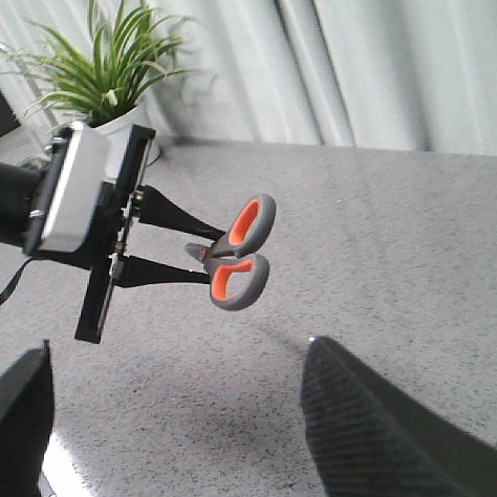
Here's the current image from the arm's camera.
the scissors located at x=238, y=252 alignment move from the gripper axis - 4 cm to the right / 5 cm down
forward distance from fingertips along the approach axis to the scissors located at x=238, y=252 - 21 cm
